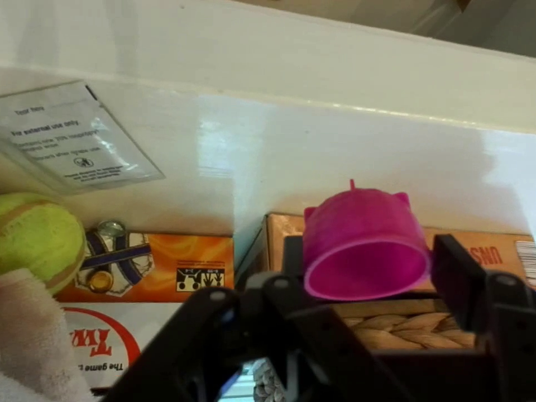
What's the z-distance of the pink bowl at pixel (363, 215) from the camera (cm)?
That's 15.6 centimeters.
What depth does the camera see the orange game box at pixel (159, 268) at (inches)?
Its depth is about 11.3 inches.
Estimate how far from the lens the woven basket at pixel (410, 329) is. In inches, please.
11.0 inches, roughly.
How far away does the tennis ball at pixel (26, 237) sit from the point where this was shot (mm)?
It's about 216 millimeters away.
